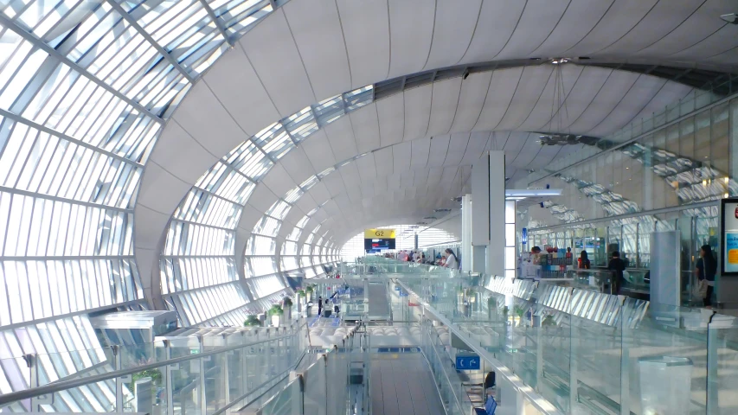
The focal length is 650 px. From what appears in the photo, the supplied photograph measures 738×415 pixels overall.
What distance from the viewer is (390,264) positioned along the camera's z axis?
37.8 metres

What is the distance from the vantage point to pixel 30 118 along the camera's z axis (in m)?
16.1

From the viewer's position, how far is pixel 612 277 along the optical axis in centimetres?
2134

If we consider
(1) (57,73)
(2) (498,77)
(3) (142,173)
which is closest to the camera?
(1) (57,73)

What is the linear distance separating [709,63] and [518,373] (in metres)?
24.2

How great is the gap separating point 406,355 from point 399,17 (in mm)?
19394

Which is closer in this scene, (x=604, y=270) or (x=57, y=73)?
(x=57, y=73)

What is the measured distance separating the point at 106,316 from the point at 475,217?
46.1ft

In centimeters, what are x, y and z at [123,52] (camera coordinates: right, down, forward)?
(-666, -421, 1764)

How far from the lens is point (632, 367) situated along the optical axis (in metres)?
4.61

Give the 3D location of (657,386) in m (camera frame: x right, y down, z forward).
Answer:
(1.90, 1.19, 4.30)

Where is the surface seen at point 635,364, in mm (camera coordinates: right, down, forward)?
(1872, 1103, 4570)

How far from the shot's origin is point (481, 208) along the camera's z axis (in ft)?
85.4

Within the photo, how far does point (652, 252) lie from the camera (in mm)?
16625

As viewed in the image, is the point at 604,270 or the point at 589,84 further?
the point at 589,84

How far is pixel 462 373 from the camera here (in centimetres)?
1725

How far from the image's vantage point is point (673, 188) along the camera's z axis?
22672mm

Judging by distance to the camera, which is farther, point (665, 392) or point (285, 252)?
point (285, 252)

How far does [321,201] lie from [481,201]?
36964mm

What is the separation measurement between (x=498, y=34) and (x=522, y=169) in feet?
117

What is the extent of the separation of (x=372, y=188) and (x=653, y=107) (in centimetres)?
3448

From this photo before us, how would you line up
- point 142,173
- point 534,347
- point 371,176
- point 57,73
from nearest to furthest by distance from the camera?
point 534,347, point 57,73, point 142,173, point 371,176

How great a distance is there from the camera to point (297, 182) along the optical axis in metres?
42.8
